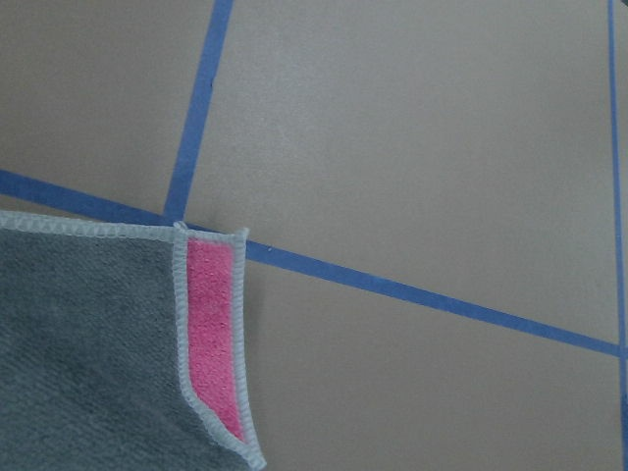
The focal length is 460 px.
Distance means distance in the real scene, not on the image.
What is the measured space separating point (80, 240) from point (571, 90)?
437mm

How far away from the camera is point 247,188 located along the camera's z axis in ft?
0.811

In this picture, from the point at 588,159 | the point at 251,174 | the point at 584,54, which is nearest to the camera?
the point at 251,174

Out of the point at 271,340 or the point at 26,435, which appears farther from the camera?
the point at 271,340

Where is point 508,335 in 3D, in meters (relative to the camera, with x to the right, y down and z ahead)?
(0.141, 0.071, 0.329)

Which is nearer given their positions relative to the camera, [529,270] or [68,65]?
[68,65]

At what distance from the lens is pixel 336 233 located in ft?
0.885

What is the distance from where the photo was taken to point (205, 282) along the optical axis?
0.725 ft

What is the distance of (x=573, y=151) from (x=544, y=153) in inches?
1.81

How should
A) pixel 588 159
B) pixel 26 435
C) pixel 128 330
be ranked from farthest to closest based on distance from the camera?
pixel 588 159
pixel 128 330
pixel 26 435

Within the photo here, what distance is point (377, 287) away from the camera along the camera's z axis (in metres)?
0.278

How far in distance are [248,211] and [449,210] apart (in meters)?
0.152

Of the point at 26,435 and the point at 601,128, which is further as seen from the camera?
the point at 601,128

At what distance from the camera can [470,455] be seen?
292 mm

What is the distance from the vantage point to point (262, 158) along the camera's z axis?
0.837ft

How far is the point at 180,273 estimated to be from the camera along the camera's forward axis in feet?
0.700

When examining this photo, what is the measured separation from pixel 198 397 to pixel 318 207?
122mm

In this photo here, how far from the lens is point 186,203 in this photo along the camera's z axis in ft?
0.751

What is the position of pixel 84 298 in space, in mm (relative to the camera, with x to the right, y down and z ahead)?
(-95, 25, 189)

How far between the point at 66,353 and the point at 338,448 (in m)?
0.147

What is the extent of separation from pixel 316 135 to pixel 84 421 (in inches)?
7.47

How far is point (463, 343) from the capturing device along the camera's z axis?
306mm

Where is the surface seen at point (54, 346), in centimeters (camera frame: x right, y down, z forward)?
(-9.9, 4.2, 17.4)
